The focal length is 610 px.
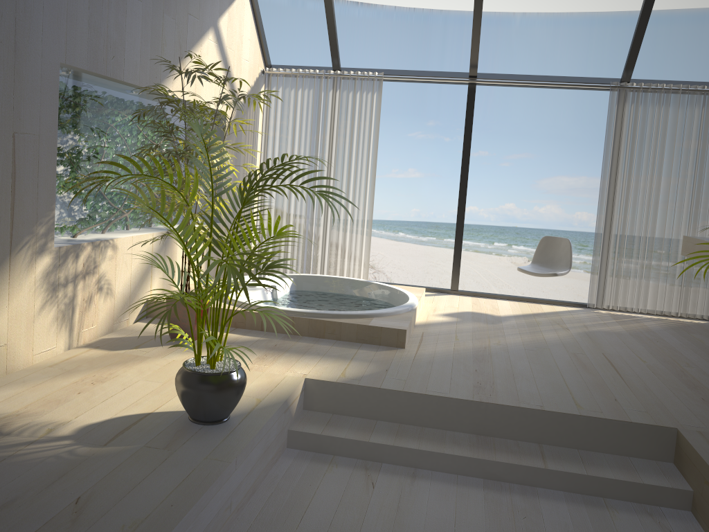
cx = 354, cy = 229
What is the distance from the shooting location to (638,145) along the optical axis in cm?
556

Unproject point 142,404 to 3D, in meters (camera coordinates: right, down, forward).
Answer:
(-0.95, 0.78, 2.73)

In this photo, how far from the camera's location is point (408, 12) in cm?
1579

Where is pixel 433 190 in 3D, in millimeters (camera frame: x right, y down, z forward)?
(2088, -1010, 16146)

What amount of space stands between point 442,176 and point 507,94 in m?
2.64

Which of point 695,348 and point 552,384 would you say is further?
point 695,348

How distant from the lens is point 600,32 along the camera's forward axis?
15.0 m

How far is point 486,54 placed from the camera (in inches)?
619

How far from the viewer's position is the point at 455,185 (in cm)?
1607

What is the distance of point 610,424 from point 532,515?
70cm

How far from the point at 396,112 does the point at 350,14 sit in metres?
2.73

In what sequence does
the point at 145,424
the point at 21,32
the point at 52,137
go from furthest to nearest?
1. the point at 52,137
2. the point at 21,32
3. the point at 145,424

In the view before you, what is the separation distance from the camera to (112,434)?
94.8 inches

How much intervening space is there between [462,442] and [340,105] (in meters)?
3.82

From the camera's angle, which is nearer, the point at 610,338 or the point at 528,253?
the point at 610,338

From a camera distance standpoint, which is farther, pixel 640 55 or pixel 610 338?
pixel 640 55

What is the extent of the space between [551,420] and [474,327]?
1672 millimetres

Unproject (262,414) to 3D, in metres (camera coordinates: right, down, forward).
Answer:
(-0.41, 0.82, 2.71)

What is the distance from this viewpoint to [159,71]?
418 cm

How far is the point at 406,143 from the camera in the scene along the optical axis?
52.7 feet

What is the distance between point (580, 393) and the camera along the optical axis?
3.31 metres

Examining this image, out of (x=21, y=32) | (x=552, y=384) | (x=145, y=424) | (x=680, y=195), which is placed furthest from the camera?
(x=680, y=195)

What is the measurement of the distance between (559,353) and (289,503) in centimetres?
232
